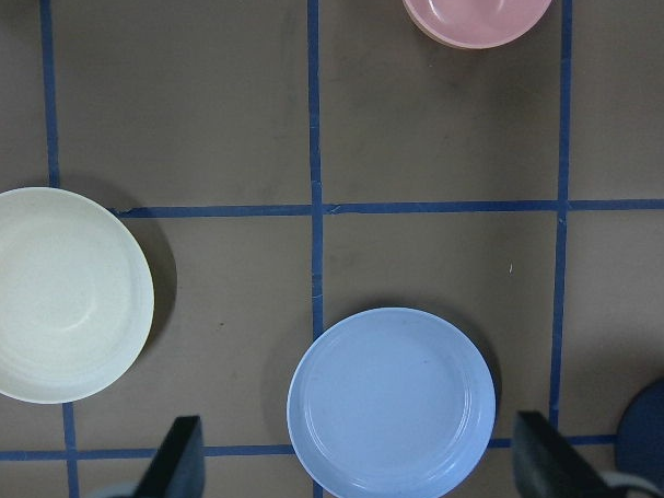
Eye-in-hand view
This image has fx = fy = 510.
Sideways, where's the pink bowl at pixel (478, 9) compared to the fingertips? I need it in mm.
=> right: 136
What's the range from the camera to the pink bowl at pixel (478, 9)? I need it in mm. Leave out the unit.
=> 467
Is the pink bowl at pixel (478, 9) higher or lower than the gripper's aim point in the wrist camera, and by what distance? I need it in mm.
=> up: 236
